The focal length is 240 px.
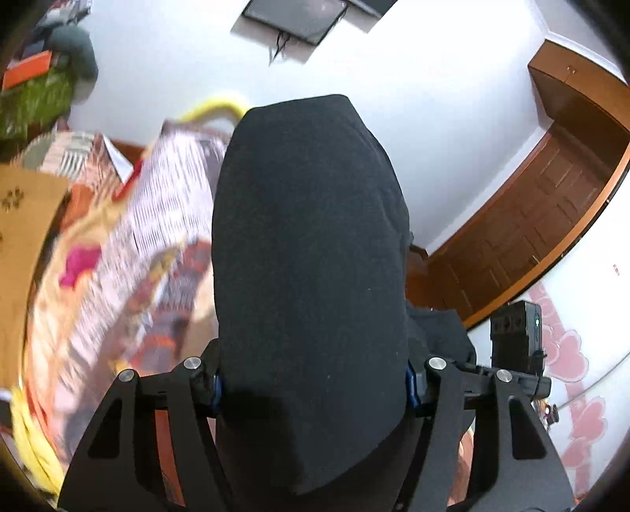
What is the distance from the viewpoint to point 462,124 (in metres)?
1.27

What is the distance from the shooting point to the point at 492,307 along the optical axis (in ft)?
3.45

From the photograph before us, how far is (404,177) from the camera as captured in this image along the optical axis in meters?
1.61

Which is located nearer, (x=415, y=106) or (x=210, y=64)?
(x=210, y=64)

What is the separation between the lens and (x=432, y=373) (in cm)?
7.2

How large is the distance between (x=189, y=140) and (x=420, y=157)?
1.51 metres

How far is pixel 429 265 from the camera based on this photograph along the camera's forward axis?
2198 mm

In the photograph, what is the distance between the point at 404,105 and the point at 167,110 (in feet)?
4.37

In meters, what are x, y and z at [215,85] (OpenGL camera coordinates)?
(-0.504, 0.844, -0.919)

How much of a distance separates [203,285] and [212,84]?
110.1cm

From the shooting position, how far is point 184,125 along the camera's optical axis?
460 mm

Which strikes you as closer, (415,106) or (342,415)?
(342,415)

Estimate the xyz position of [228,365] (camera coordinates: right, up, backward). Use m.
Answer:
(-0.031, -0.040, -0.077)

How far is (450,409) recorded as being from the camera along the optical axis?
0.05 m

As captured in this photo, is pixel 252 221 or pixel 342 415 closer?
pixel 342 415

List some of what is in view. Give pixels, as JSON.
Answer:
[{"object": "large black garment", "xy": [311, 244]}, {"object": "cardboard box", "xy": [23, 221]}, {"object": "wooden door", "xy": [543, 212]}]

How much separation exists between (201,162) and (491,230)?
2179 mm

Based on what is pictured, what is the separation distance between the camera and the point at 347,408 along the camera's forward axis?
2.78 inches
